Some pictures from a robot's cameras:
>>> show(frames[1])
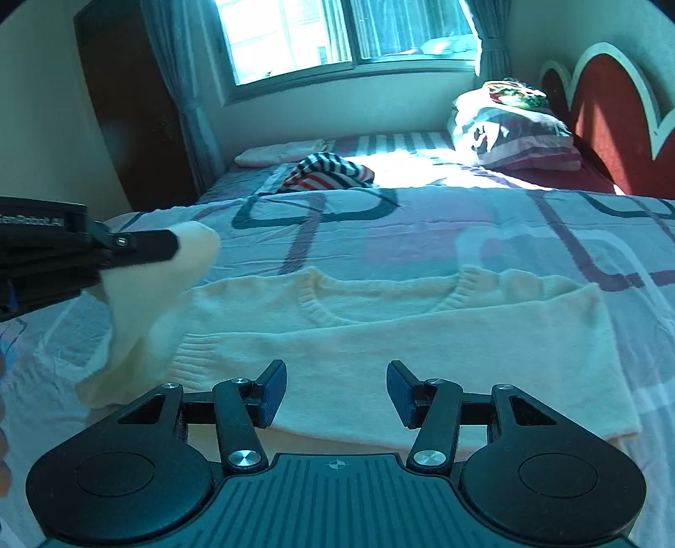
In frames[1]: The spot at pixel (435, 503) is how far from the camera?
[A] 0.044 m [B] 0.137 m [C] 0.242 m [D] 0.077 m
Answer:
[A]
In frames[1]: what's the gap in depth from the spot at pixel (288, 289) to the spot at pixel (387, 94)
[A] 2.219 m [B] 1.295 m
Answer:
[B]
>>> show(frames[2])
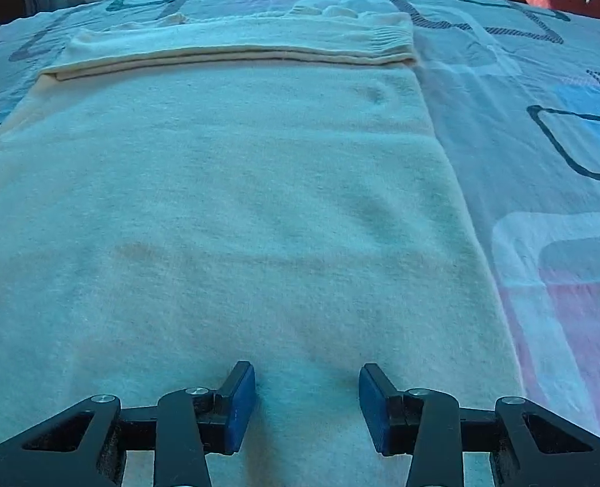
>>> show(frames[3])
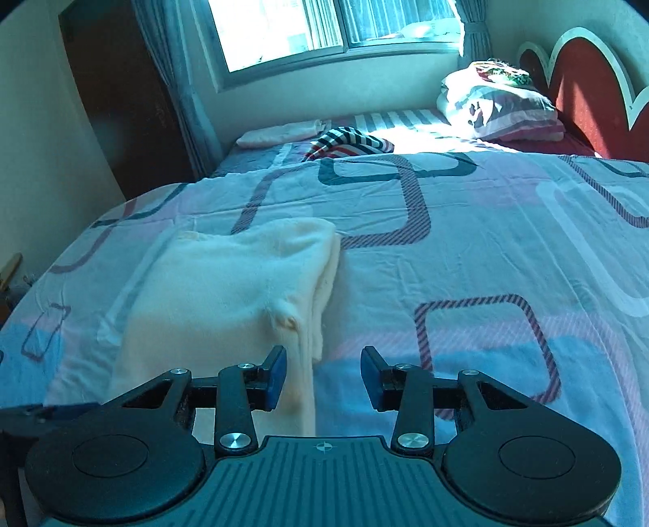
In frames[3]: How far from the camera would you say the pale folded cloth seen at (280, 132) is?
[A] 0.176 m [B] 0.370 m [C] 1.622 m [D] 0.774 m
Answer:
[C]
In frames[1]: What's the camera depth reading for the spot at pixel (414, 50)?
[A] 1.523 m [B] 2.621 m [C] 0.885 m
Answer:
[A]
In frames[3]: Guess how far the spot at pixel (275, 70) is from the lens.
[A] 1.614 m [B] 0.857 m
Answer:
[A]
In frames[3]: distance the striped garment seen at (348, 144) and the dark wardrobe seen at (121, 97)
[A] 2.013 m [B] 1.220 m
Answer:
[A]
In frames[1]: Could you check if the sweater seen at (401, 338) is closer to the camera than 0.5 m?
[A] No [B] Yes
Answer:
[B]
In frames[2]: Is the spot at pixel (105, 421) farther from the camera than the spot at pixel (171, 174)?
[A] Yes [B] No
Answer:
[B]
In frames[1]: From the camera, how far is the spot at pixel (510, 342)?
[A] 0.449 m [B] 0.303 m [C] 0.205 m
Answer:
[C]
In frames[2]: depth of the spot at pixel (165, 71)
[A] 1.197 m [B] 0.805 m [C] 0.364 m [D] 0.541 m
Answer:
[C]
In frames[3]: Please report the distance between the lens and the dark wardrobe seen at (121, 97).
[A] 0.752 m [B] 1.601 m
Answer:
[B]
